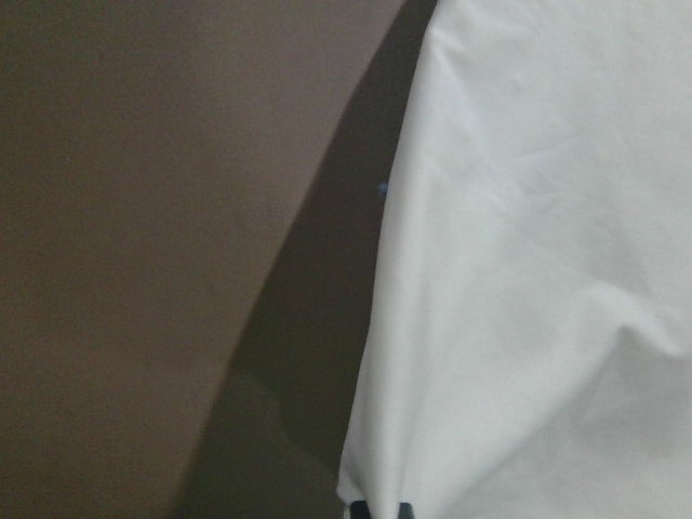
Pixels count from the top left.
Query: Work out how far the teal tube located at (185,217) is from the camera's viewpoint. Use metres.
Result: no teal tube in view
